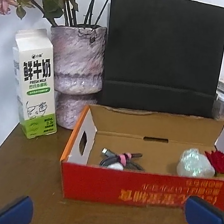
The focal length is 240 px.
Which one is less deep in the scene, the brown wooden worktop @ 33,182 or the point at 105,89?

the brown wooden worktop @ 33,182

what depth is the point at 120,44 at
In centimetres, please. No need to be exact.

49 cm

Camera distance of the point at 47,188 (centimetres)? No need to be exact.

37 cm

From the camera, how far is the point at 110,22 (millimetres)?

477 mm

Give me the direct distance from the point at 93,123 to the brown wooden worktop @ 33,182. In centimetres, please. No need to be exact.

21 cm

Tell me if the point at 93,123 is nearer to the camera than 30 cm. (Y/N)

N

